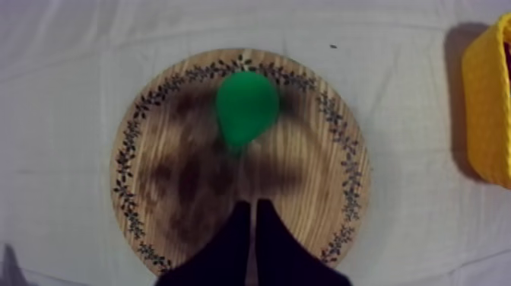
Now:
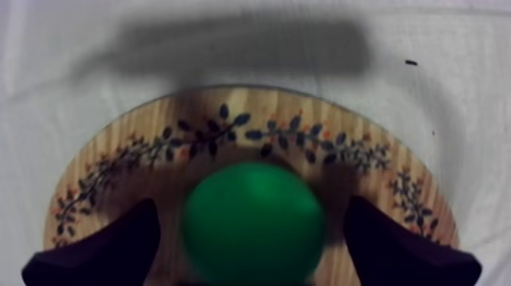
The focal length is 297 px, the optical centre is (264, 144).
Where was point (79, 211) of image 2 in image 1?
[154, 102]
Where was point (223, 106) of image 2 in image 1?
[240, 55]
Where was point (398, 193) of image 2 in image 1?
[321, 104]
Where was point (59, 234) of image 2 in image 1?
[134, 118]
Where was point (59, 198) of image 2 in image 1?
[143, 95]
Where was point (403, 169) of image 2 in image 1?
[324, 91]
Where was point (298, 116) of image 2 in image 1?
[273, 62]
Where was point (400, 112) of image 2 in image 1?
[325, 68]
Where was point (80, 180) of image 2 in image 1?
[160, 86]
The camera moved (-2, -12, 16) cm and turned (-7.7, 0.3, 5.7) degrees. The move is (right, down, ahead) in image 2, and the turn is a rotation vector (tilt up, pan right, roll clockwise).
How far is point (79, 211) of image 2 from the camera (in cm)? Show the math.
In image 1: (154, 102)
Lens distortion: too large to triangulate
Estimated depth ≈ 15.7 cm
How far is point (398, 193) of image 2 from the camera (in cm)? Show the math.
In image 1: (321, 104)
Lens distortion: too large to triangulate
Estimated depth ≈ 15.1 cm
